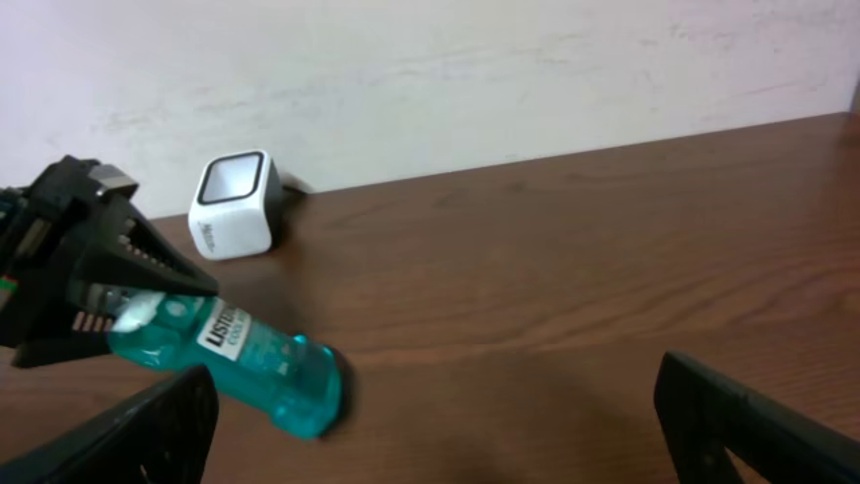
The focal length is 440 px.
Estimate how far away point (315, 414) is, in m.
0.26
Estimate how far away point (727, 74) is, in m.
0.53
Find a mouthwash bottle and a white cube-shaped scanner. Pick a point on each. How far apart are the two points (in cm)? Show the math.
Mouthwash bottle: pixel (178, 331), depth ≈ 22.9 cm
White cube-shaped scanner: pixel (237, 207), depth ≈ 46.8 cm
Offset in the image plane ≈ 11.0 cm
Depth offset = 46.8 - 22.9 = 23.9 cm
Distance = √(offset in the image plane² + depth offset²) = √(11.0² + 23.9²) = 26.3 cm
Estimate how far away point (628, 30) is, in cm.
50.5
